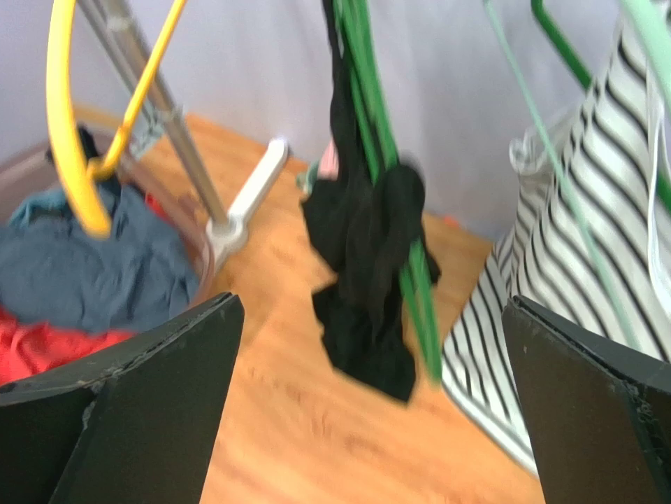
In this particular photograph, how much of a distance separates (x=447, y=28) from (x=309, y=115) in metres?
0.27

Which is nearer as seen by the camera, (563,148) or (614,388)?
(614,388)

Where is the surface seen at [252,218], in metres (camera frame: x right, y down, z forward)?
(-0.128, -0.054, 0.725)

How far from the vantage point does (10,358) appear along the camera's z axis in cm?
53.5

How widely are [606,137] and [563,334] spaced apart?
0.24 meters

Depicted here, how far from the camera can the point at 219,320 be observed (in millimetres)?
133

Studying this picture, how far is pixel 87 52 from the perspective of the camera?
2.460 ft

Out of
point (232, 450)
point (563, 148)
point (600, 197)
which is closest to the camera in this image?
point (600, 197)

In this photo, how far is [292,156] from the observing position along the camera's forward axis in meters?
0.79

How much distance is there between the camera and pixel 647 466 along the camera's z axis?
0.215 feet

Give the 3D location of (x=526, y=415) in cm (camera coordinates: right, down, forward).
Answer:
(5.3, 4.6, 12.1)

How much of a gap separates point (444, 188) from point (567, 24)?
0.954 feet

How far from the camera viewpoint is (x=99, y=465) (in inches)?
3.05

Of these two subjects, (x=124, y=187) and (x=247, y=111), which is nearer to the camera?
(x=124, y=187)

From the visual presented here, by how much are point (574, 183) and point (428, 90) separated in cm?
26.4

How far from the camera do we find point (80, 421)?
73 millimetres

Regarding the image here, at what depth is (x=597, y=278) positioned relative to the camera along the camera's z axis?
330 millimetres

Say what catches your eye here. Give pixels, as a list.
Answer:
- green hanger (388, 140)
